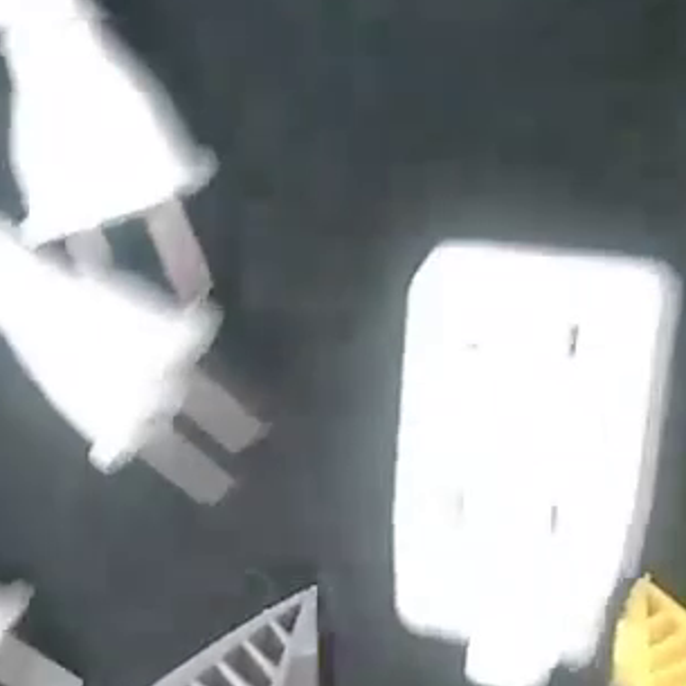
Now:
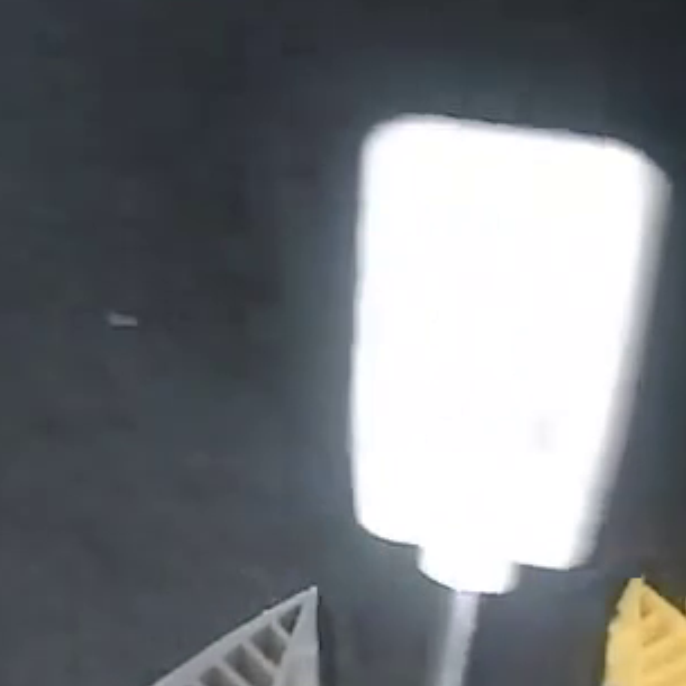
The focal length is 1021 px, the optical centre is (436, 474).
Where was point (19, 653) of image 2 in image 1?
out of view
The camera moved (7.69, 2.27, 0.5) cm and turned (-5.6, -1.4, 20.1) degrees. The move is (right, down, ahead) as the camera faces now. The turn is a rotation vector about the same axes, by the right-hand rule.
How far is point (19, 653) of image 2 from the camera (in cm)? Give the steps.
Same point in image 1: out of view, so can't triangulate
Estimated depth: about 16.3 cm
